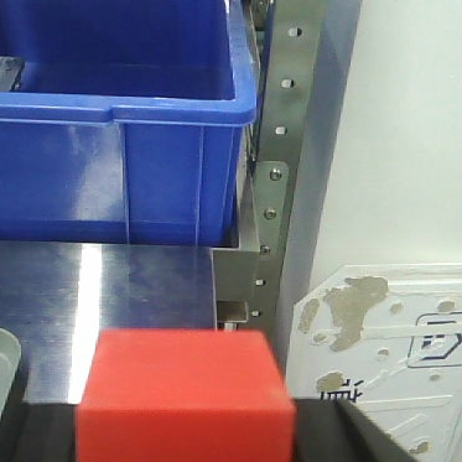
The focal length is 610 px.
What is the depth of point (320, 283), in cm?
84.2
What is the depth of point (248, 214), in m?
0.616
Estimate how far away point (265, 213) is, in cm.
70.2
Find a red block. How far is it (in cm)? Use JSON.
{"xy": [186, 418], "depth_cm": 8.6}
